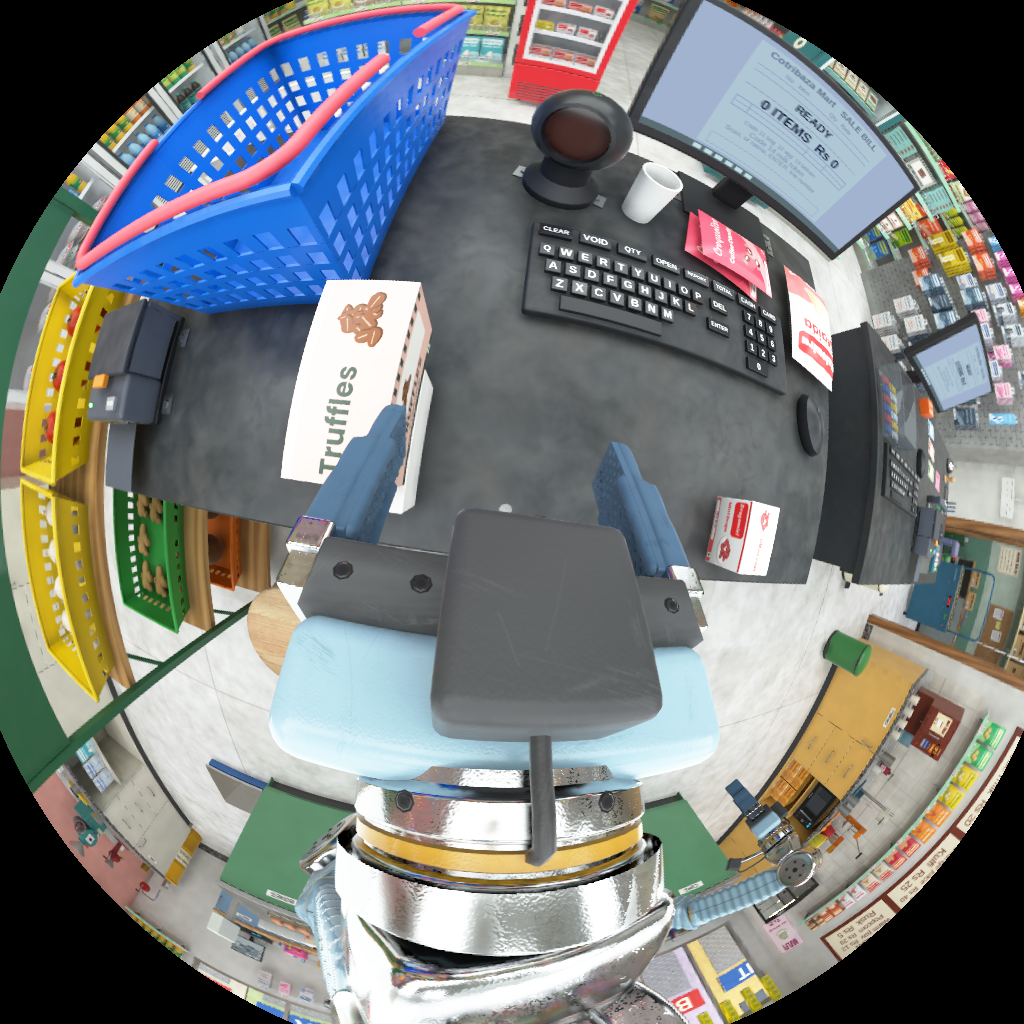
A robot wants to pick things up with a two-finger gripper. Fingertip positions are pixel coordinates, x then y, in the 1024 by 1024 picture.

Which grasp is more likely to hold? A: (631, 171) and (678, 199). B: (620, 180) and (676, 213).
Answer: A

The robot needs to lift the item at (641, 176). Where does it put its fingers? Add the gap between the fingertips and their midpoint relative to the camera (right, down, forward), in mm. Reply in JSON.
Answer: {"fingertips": [[628, 173], [677, 205]], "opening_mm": 80, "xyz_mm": [193, -440, 275]}

